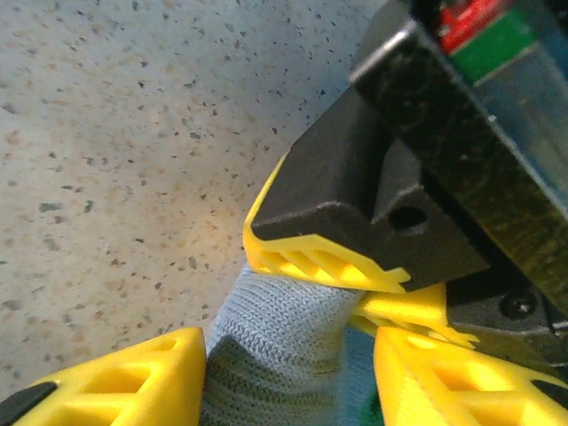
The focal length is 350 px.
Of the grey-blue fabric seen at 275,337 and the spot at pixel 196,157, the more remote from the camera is the spot at pixel 196,157.
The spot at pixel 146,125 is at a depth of 12.4 centimetres.
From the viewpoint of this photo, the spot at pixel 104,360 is 7.2 centimetres away.
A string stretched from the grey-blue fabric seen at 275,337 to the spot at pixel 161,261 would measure 5.0 centimetres.
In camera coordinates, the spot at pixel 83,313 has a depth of 10.6 centimetres.
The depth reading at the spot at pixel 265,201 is 8.7 centimetres.
